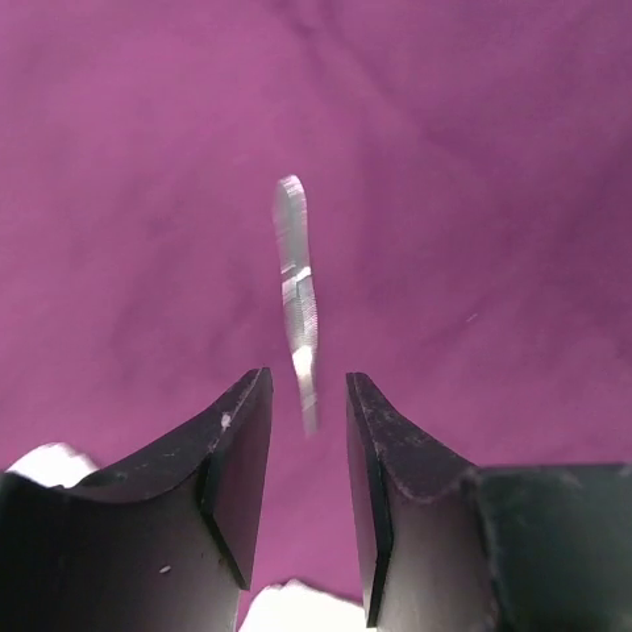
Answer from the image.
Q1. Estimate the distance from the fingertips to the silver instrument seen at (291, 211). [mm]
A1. 65mm

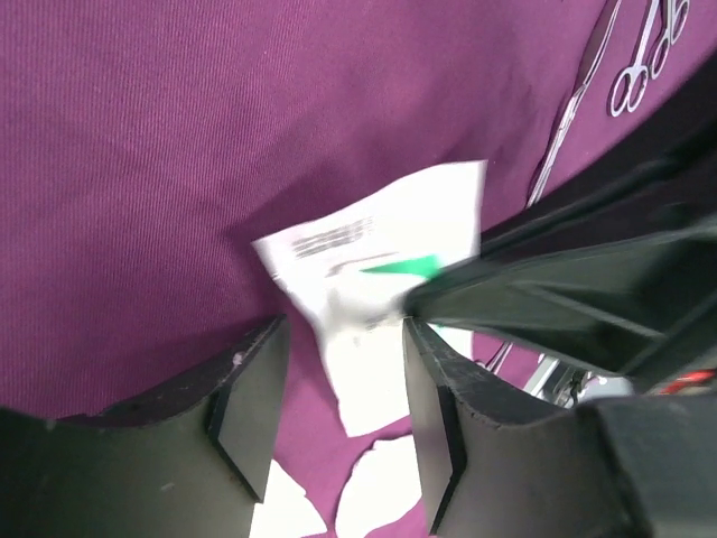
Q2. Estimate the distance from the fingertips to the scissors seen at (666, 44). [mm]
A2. 301mm

